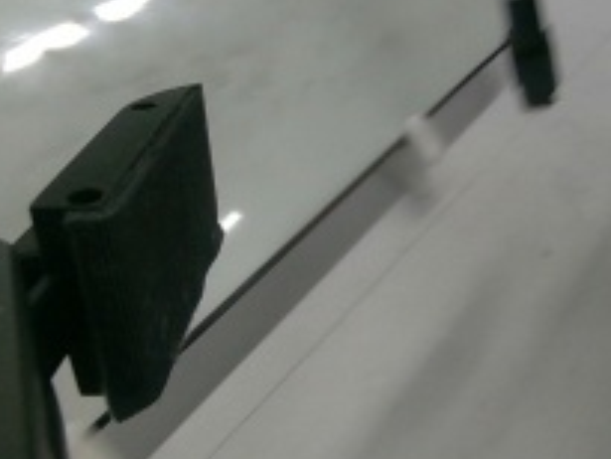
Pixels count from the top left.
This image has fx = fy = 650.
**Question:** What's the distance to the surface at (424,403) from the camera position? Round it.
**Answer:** About 9 inches from the camera.

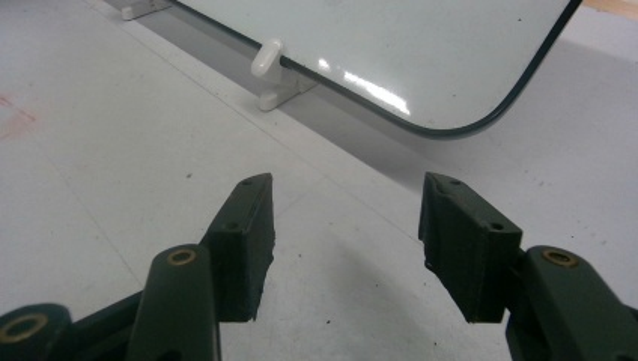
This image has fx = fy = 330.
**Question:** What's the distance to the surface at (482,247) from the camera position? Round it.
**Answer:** About 3 inches from the camera.

